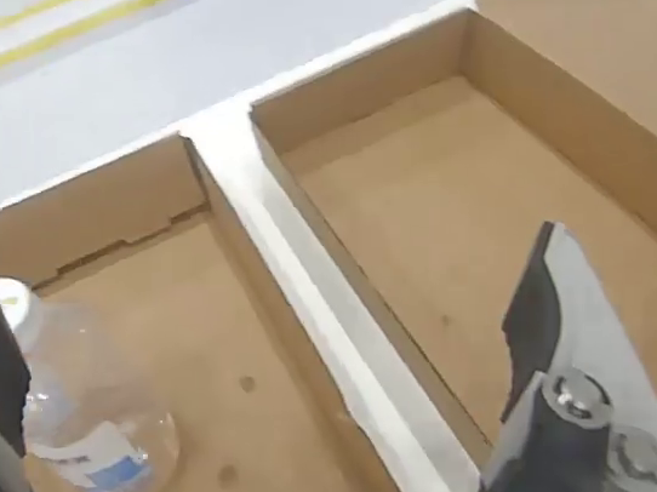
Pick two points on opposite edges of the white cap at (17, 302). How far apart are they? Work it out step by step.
True size ~ 2.7 cm
Edge pixels: (5, 278), (36, 337)
Size in the image = sqrt((36 - 5)**2 + (337 - 278)**2) = 67 px
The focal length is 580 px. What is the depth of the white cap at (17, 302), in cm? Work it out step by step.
Depth = focal length * true size / size in the image = 580 * 2.7 / 67 = 23.4 cm
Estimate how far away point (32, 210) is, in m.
0.426
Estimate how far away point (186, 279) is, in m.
0.436
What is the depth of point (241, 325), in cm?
40.4
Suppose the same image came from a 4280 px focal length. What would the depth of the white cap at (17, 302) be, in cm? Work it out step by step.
Depth = focal length * true size / size in the image = 4280 * 2.7 / 67 = 172.5 cm
